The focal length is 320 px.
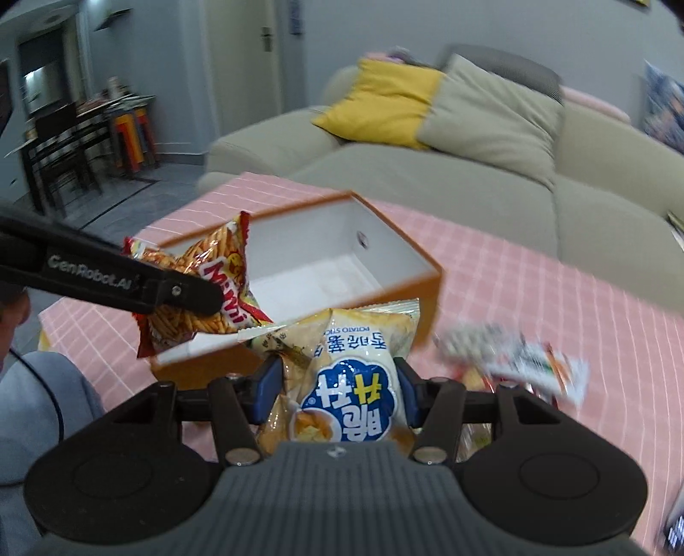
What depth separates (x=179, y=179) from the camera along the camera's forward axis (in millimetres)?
1949

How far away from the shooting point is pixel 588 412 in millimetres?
278

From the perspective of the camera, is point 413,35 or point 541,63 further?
point 413,35

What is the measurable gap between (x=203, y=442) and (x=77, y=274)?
27.3 cm

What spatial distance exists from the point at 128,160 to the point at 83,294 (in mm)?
2736

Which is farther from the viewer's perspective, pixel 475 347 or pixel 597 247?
pixel 597 247

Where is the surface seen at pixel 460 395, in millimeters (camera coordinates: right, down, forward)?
(36, 31, 85)

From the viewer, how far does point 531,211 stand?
2.103ft

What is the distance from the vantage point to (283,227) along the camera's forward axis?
44.2 centimetres

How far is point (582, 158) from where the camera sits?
81.6 cm

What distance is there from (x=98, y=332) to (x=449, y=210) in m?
0.708

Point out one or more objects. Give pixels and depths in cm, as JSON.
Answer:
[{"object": "box", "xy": [325, 261], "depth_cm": 50.7}, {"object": "red bag", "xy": [231, 270], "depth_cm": 18.0}]

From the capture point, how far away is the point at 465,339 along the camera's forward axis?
0.357m

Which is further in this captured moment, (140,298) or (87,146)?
(87,146)

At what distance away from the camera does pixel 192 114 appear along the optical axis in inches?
74.68

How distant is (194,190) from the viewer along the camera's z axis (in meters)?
1.778

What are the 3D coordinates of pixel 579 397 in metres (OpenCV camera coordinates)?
(0.261, 0.117, 0.260)

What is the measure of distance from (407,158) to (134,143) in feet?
7.399
